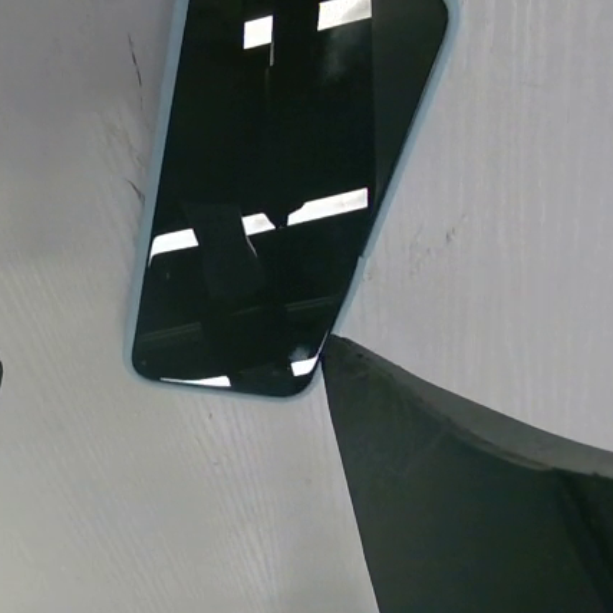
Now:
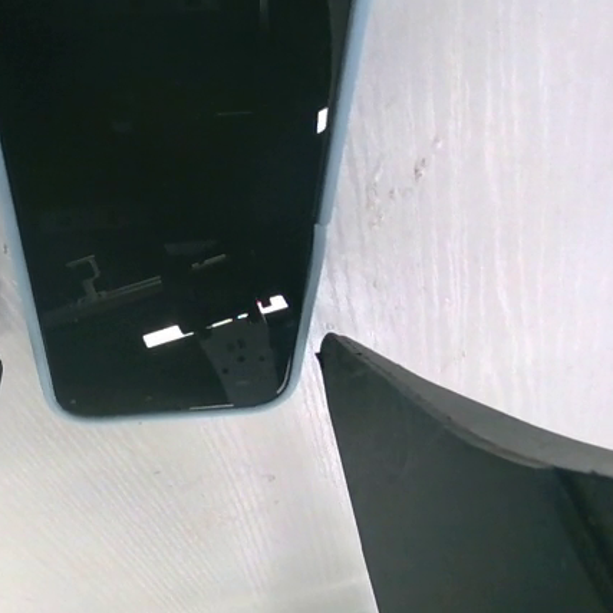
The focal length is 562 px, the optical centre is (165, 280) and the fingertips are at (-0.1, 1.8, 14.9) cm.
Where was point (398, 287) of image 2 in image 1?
[428, 324]
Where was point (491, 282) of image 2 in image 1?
[500, 329]
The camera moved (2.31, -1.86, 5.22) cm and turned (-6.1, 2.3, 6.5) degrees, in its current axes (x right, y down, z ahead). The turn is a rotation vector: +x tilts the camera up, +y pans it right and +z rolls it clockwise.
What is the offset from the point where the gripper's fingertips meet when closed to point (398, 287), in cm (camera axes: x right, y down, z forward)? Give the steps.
Match in image 1: (428, 324)
Lens distortion: small
Corrected for the turn = (428, 324) rotated by (6.1, -2.3, -6.5) degrees = (401, 236)
Shift in y = 236 - 287 = -51 px
Pixels from centre = 236 - 280 = -44 px
Depth = (focal length * move down - pixels from centre * move ahead) / shift = (562 * (-1.86) - (-44) * 5.22) / (-51) = (-1045.32 - (-229.68)) / (-51) = -815.64 / (-51) = 16.0 cm
Right of the camera = (x - centre x) * depth / focal length = (398 - 165) * 16.0 / 562 = 6.6 cm
Down from the camera = (y - centre y) * depth / focal length = (287 - 280) * 16.0 / 562 = 0.2 cm
From the fingertips = (right, down, depth) - fingertips = (6.6, 0.2, 16.0) - (-0.1, 1.8, 14.9) = (6.7, -1.6, 1.1) cm
Would closing now pinch that exact spot? no
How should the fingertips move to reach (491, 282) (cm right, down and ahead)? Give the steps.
Match in image 1: (500, 329)
Lens distortion: small
Corrected for the turn = (500, 329) rotated by (6.1, -2.3, -6.5) degrees = (470, 233)
Shift in y = 233 - 282 = -49 px
Pixels from centre = 233 - 280 = -47 px
Depth = (focal length * move down - pixels from centre * move ahead) / shift = (562 * (-1.86) - (-47) * 5.22) / (-49) = (-1045.32 - (-245.34)) / (-49) = -799.98 / (-49) = 16.3 cm
Right of the camera = (x - centre x) * depth / focal length = (491 - 165) * 16.3 / 562 = 9.5 cm
Down from the camera = (y - centre y) * depth / focal length = (282 - 280) * 16.3 / 562 = 0.1 cm
From the fingertips = (right, down, depth) - fingertips = (9.5, 0.1, 16.3) - (-0.1, 1.8, 14.9) = (9.6, -1.7, 1.4) cm
Would closing now pinch that exact spot? no
